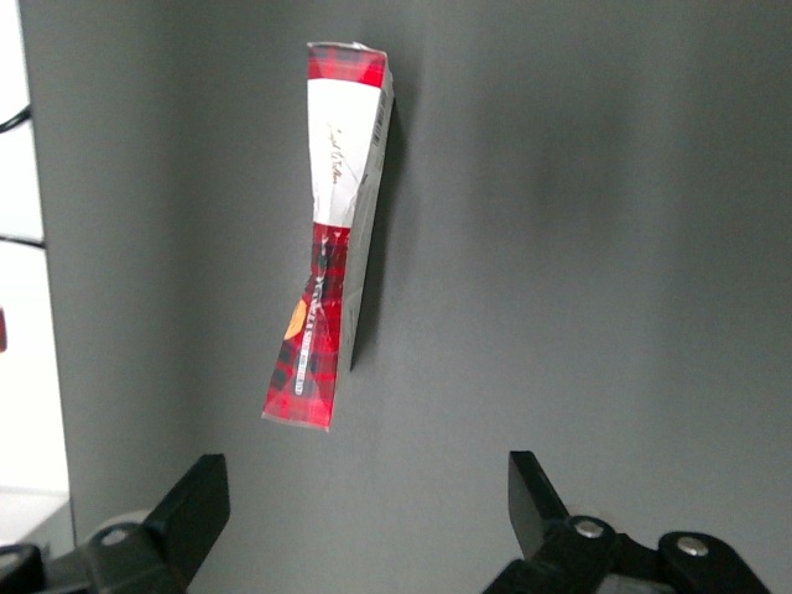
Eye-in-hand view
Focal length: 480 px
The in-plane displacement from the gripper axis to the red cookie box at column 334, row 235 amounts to 2 cm left and 7 cm up.
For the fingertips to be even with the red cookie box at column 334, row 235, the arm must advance 10 cm.
